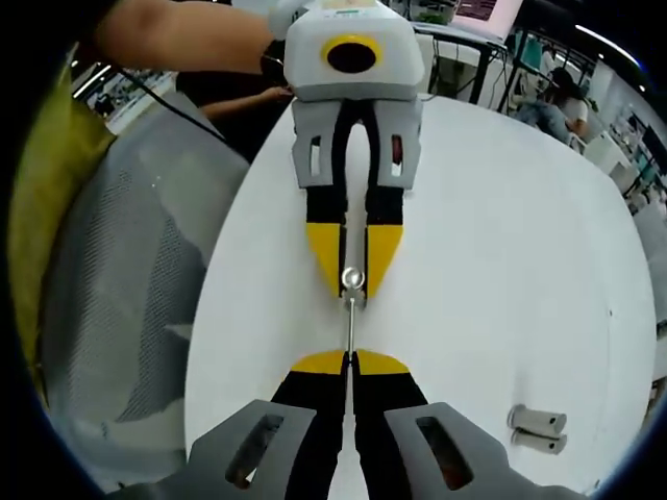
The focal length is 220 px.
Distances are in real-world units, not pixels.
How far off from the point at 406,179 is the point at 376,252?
0.151 feet

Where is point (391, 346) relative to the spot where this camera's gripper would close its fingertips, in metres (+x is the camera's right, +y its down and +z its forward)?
(0.035, 0.012, 0.039)

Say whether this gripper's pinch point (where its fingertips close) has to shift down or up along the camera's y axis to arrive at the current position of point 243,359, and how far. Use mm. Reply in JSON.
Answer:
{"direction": "down", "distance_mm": 29}

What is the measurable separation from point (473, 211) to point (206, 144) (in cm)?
33.5

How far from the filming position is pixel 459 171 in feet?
0.823

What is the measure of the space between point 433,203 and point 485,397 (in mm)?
206

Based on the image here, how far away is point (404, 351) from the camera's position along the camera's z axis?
162mm

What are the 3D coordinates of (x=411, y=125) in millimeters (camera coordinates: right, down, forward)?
(41, -78, 112)

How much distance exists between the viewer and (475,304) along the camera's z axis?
0.573 feet

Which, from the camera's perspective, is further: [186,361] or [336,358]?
[186,361]

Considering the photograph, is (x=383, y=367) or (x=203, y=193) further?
(x=203, y=193)

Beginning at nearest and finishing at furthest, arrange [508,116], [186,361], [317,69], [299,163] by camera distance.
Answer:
1. [317,69]
2. [299,163]
3. [186,361]
4. [508,116]

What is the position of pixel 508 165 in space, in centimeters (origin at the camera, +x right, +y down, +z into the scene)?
(26.6, -14.5, 26.2)

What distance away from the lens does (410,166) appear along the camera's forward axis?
4.62 inches

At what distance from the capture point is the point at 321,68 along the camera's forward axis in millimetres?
83

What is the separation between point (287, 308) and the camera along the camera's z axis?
18.3 cm

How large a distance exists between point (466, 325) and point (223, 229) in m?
0.267

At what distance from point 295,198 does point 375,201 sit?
0.456 ft

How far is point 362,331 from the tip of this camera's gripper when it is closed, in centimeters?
4.8

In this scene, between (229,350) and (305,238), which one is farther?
(305,238)

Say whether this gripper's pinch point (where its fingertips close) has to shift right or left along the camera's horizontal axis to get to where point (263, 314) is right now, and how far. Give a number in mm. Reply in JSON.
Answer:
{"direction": "left", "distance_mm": 74}

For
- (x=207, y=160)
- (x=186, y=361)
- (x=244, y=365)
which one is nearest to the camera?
(x=244, y=365)

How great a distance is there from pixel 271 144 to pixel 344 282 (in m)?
0.268

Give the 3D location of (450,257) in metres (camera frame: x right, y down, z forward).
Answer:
(0.104, 0.003, 0.197)

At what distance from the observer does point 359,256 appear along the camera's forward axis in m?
0.202

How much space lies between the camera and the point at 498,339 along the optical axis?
0.158 metres

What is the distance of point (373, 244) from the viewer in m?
0.126
